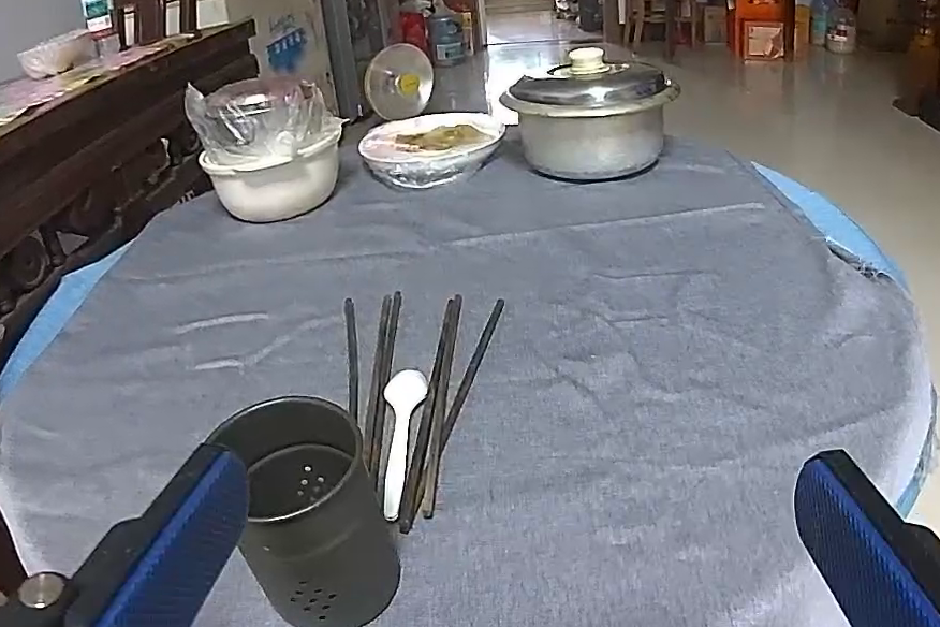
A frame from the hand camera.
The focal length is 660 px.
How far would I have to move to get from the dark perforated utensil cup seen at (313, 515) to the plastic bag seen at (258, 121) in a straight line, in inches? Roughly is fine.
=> 22in.
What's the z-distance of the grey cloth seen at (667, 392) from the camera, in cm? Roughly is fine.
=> 45cm.
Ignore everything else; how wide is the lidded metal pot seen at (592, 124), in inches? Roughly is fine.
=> 8in.
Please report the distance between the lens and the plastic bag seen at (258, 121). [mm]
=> 711mm.
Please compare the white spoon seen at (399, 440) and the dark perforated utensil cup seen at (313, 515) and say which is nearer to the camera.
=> The dark perforated utensil cup.
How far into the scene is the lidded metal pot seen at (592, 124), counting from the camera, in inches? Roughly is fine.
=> 29in.
